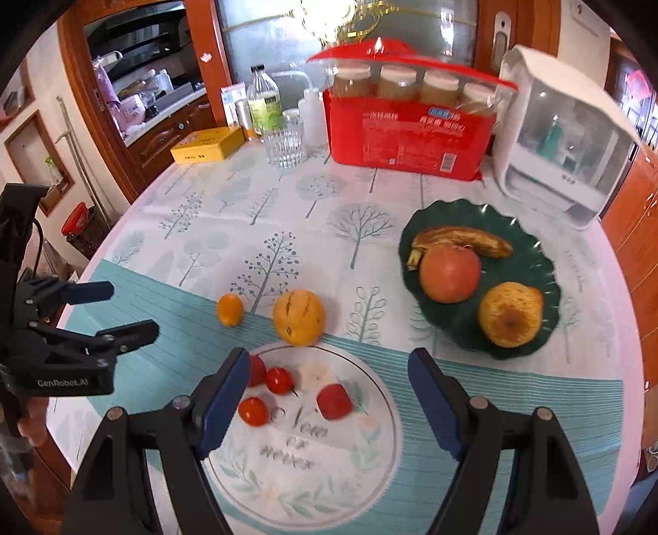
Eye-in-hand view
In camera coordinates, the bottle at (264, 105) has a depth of 46.0 centimetres.
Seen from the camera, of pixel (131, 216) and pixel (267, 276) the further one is pixel (131, 216).
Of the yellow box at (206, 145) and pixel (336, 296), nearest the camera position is pixel (336, 296).
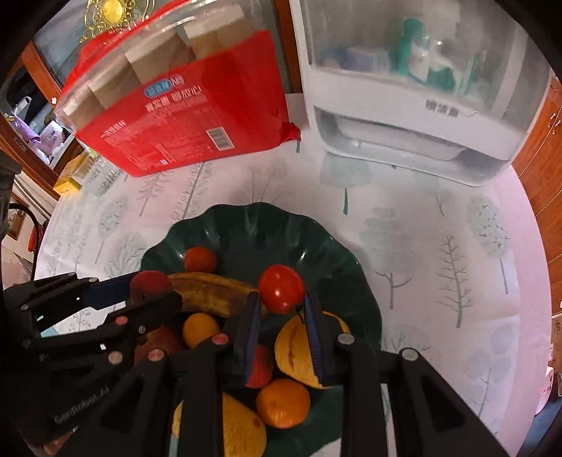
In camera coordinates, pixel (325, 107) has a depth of 16.0 centimetres.
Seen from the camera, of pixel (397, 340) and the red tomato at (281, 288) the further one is pixel (397, 340).
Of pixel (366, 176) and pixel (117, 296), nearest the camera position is pixel (117, 296).
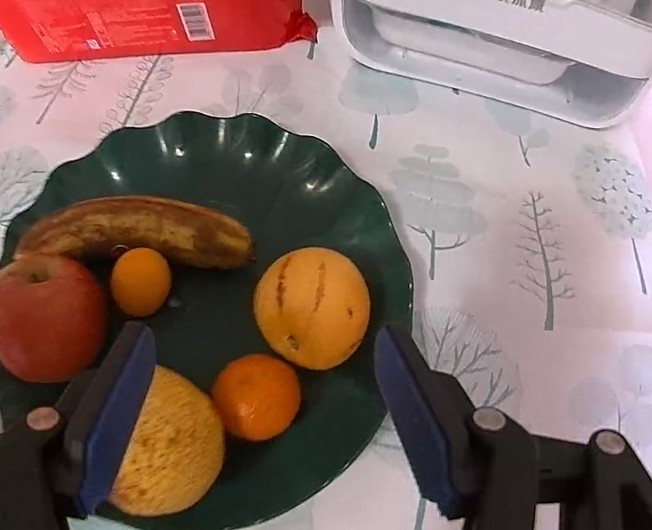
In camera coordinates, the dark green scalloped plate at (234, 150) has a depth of 25.6 centimetres.
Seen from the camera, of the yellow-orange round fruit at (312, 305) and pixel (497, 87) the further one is pixel (497, 87).
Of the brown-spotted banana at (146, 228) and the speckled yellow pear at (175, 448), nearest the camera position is the speckled yellow pear.
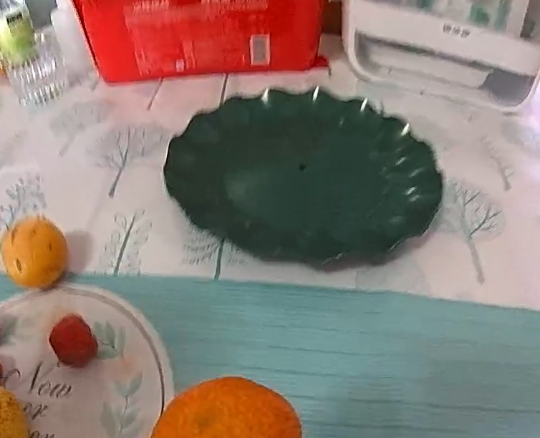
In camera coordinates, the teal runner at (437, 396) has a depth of 24.9 centimetres.
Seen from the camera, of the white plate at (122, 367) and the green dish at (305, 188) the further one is the green dish.
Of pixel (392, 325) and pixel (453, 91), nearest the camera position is pixel (392, 325).
